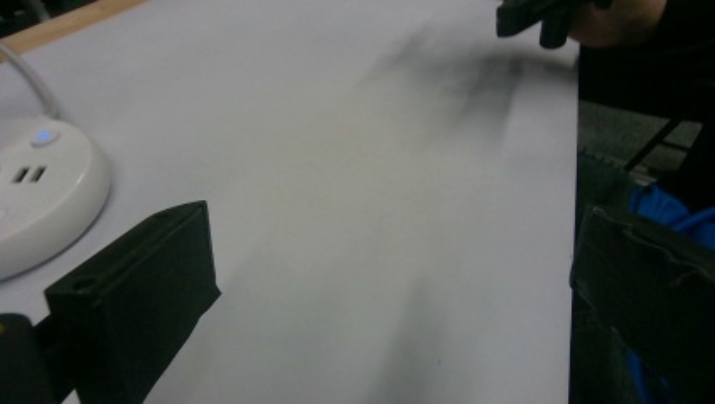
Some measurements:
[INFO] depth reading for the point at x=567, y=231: 9 in
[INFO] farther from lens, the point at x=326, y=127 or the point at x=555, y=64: The point at x=555, y=64
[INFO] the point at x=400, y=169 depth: 11 in
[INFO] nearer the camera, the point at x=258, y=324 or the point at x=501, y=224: The point at x=258, y=324
